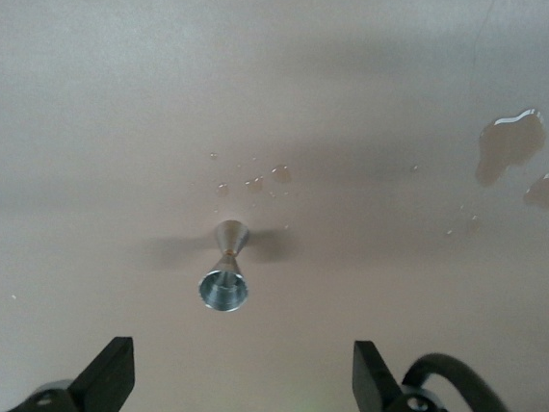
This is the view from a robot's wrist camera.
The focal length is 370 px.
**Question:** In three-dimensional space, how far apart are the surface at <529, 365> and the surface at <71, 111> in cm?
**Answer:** 72.8

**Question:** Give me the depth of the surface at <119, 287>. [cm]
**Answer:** 49.0

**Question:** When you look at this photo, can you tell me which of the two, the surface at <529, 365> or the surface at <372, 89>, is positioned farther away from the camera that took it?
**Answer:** surface at <529, 365>

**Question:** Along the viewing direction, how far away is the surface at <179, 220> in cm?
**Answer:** 45.5

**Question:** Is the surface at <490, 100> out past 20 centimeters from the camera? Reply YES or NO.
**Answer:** YES

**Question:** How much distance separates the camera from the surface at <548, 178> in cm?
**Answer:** 45.3

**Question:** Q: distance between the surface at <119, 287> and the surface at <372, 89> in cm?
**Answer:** 39.8

